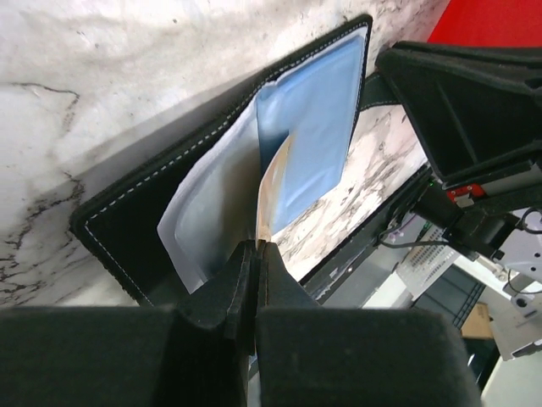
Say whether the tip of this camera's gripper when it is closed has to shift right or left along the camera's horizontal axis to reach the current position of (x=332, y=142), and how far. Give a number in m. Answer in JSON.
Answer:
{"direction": "right", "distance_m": 0.039}

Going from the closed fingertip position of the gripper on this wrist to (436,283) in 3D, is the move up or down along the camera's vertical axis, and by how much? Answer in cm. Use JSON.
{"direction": "down", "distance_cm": 60.6}

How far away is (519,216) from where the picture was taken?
0.43 m

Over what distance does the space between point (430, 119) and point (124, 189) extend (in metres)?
0.16

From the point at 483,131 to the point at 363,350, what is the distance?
17.5 centimetres

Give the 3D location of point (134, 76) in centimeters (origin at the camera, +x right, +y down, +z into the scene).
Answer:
(-3.9, -3.7, 9.2)

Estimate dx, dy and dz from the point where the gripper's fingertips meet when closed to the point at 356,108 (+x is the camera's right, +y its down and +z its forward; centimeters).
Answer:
(5.4, -7.6, 4.1)

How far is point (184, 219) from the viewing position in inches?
4.93

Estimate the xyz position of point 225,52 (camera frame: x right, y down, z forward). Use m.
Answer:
(-0.016, -0.052, 0.111)

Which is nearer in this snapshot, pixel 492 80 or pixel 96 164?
pixel 96 164

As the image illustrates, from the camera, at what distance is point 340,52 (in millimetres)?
148

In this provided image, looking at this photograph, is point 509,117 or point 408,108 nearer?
point 509,117

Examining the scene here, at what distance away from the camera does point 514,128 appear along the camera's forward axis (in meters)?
0.15

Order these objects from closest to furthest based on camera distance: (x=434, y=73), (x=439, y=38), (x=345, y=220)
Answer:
(x=434, y=73), (x=439, y=38), (x=345, y=220)

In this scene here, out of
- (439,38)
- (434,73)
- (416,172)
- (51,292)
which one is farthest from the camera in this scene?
(416,172)

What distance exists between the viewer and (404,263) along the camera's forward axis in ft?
3.68

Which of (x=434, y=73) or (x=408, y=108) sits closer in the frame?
(x=434, y=73)

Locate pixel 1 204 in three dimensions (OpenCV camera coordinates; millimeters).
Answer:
(-71, -1, 85)

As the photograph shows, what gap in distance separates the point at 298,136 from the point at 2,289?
4.92 inches

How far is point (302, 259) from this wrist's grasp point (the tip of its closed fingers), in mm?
163

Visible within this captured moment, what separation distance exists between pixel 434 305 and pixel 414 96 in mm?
2802

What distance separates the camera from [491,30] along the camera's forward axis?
0.703ft

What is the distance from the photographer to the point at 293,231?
0.25 metres

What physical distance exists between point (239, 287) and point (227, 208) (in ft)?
0.18

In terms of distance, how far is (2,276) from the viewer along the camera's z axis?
9.7cm

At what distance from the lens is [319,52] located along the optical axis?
143 millimetres

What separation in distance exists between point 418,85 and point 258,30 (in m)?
0.11
